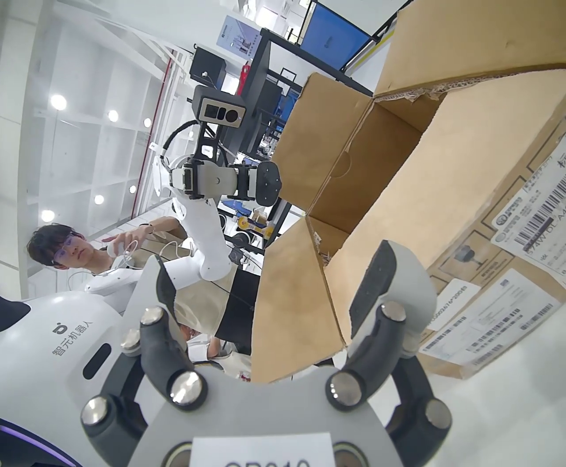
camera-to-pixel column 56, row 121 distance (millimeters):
2999
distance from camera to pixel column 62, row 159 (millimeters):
3320
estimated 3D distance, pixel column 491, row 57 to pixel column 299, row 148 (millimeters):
289
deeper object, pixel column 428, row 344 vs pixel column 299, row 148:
pixel column 299, row 148
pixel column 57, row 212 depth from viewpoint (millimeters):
3493
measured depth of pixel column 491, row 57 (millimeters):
136
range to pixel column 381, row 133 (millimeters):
356
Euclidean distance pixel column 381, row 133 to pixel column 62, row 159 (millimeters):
4931
